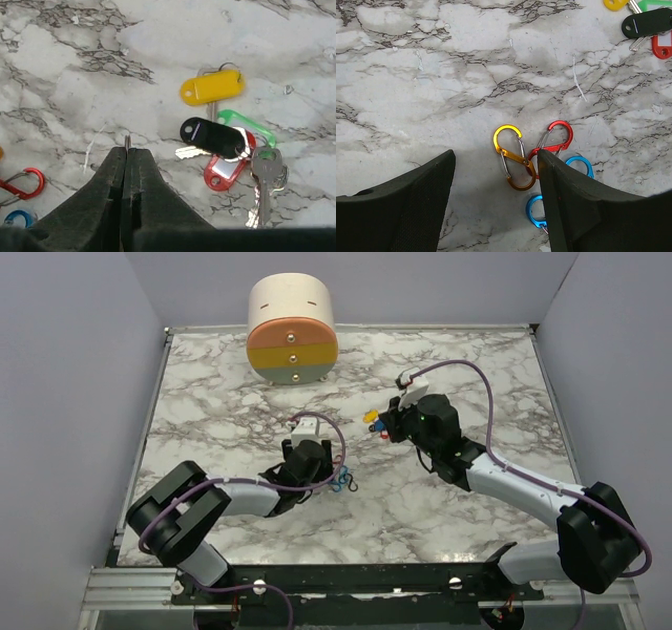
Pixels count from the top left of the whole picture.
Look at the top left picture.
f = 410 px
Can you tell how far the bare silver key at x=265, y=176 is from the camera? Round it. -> 29 cm
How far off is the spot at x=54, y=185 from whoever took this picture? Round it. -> 30 cm
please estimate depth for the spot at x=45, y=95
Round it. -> 33 cm
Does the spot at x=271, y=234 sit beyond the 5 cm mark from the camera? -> Nope
